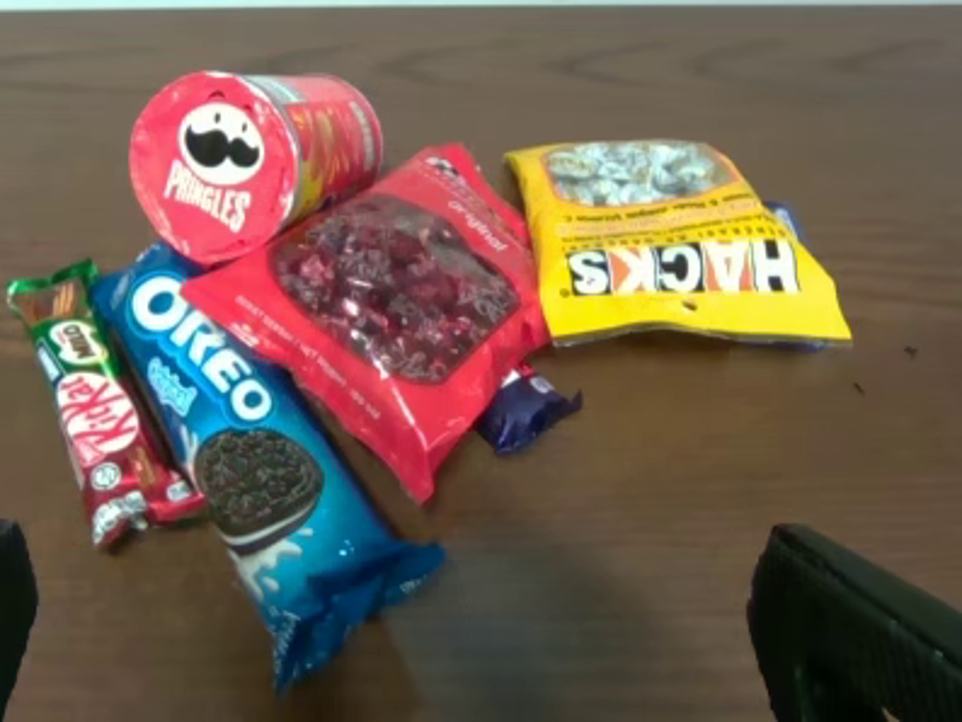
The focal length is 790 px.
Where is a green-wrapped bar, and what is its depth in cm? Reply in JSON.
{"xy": [54, 323], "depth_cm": 29.7}
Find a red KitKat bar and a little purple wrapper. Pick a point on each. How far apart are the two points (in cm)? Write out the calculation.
Red KitKat bar: pixel (102, 432), depth ≈ 26.2 cm
Little purple wrapper: pixel (527, 408), depth ≈ 27.9 cm
Gap in the image plane ≈ 14.5 cm
Depth gap = 27.9 - 26.2 = 1.7 cm
Total distance = √(gap in the image plane² + depth gap²) = √(14.5² + 1.7²) = 14.6 cm
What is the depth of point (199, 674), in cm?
22.5
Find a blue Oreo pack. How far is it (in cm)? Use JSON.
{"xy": [241, 456], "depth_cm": 23.2}
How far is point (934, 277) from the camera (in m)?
0.365
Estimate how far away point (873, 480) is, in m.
0.279
